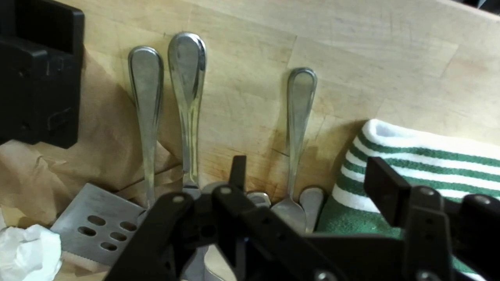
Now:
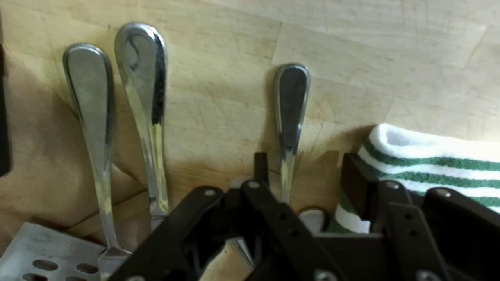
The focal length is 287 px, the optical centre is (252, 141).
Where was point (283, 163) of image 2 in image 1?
[291, 148]
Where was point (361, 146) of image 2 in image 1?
[356, 136]
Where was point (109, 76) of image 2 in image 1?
[161, 71]
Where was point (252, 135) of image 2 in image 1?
[268, 123]
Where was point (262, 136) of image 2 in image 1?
[276, 124]
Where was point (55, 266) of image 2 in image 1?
[103, 222]
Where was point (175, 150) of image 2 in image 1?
[207, 132]
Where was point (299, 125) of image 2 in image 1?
[306, 118]
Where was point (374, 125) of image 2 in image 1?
[367, 119]
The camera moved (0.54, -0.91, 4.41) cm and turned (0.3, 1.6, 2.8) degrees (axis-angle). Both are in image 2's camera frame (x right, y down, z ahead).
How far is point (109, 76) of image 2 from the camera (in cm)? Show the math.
Same point in image 1: (161, 71)
Lens distortion: small
With the camera's turn undone = (161, 71) rotated by (-0.3, -1.6, -2.8) degrees = (149, 77)
Disparity in x = 149 − 109 = 40 px
Pixels from centre = 149 − 252 = -103 px
Depth = (focal length × move right − pixels from centre × move ahead) / disparity = (287 × 0.54 − (-103) × 4.41) / 40 = (154.98 − (-454.23)) / 40 = 609.21 / 40 = 15.2 cm
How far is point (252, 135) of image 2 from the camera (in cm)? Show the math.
Same point in image 1: (268, 123)
Lens distortion: small
With the camera's turn undone = (268, 123) rotated by (-0.3, -1.6, -2.8) degrees = (259, 124)
Disparity in y = 124 − 135 = -11 px
Pixels from centre = 124 − 141 = -17 px
Depth = (focal length × move down − pixels from centre × move ahead) / disparity = (287 × (-0.91) − (-17) × 4.41) / (-11) = (-261.17 − (-74.97)) / (-11) = -186.2 / (-11) = 16.9 cm
